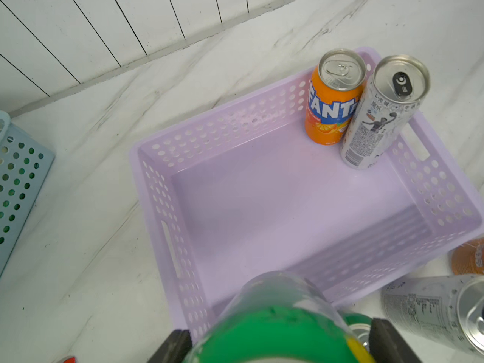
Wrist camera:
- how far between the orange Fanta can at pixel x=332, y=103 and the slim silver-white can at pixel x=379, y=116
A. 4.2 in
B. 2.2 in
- B
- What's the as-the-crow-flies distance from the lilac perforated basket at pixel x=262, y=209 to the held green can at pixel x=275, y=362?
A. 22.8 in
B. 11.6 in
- B
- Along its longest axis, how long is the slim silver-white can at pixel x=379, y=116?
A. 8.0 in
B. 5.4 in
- B
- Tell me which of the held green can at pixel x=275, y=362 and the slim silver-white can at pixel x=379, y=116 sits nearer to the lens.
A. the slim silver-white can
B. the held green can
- B
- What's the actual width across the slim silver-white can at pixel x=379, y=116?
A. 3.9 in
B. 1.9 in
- B
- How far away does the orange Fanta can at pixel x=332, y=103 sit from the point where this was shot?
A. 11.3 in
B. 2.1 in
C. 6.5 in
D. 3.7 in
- A
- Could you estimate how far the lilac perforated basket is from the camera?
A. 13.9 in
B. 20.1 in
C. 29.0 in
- A
